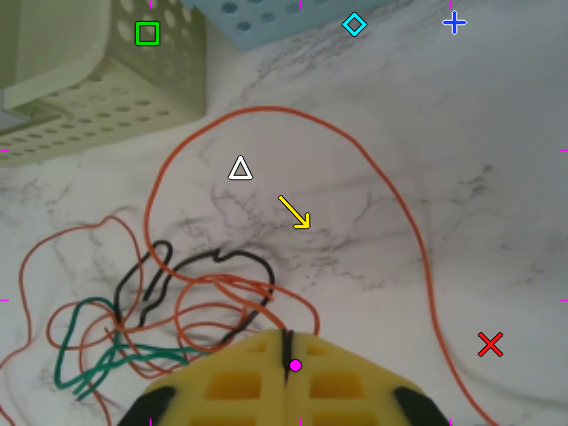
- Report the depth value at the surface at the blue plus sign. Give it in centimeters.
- Maybe 17.2 cm.
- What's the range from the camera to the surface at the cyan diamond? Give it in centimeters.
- That's 19.2 cm.
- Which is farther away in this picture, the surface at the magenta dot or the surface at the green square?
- The surface at the green square lies farther out.
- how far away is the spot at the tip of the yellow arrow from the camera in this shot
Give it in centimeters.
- Approximately 18.6 cm.
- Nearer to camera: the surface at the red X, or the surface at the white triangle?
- I'd say the surface at the red X.
